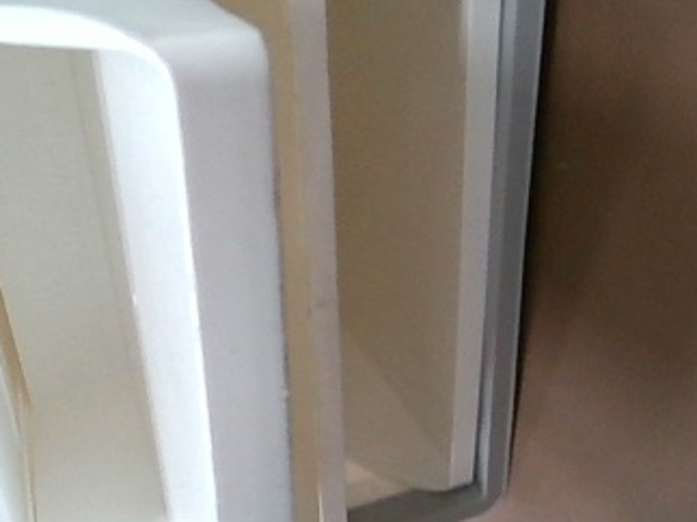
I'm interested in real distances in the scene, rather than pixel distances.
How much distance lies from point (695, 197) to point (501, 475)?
0.597 ft

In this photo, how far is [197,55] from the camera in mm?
104

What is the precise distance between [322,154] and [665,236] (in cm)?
11.3

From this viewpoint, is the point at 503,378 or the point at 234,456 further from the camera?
the point at 503,378

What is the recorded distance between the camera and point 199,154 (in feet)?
0.348

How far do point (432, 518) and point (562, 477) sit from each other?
71 mm

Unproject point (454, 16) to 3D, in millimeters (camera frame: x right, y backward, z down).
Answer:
(39, -311, -90)

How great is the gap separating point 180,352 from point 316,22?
0.151 m

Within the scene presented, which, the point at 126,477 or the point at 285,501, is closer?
the point at 285,501

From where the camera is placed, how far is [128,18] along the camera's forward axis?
113 millimetres

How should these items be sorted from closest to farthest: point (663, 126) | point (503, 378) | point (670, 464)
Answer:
point (663, 126) → point (670, 464) → point (503, 378)

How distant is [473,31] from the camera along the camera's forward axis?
0.991 feet

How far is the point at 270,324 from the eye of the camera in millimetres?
115

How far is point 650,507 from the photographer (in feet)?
0.964

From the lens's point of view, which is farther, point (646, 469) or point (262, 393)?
point (646, 469)

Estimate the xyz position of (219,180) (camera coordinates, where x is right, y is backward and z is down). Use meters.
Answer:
(-0.017, -0.108, -0.010)

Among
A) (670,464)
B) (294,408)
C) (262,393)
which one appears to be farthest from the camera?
(294,408)

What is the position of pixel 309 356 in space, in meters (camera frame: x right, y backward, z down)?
(-0.015, -0.320, 0.037)

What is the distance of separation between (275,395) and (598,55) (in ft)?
0.679

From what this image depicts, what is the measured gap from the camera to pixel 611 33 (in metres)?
0.273

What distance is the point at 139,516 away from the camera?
1.198 ft

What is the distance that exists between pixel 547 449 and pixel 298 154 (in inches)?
6.66

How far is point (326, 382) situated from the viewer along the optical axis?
0.325m
